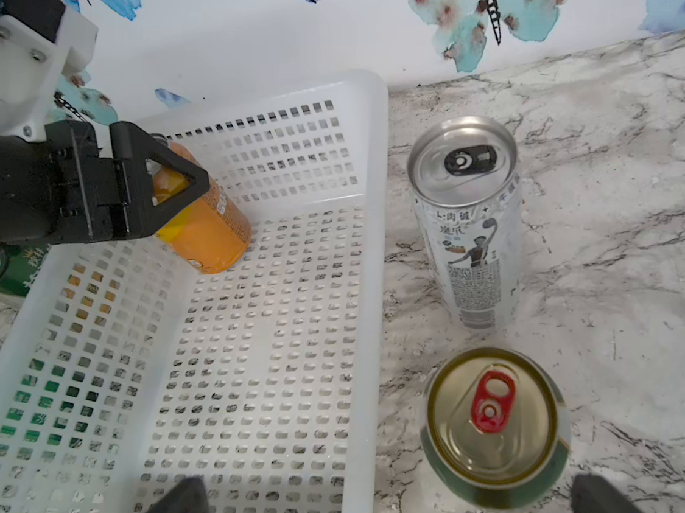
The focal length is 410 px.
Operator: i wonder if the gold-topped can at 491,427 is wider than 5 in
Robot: No
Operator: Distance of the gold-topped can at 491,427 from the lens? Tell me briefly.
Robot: Along the camera's viewing axis, the gold-topped can at 491,427 is 0.167 m out.
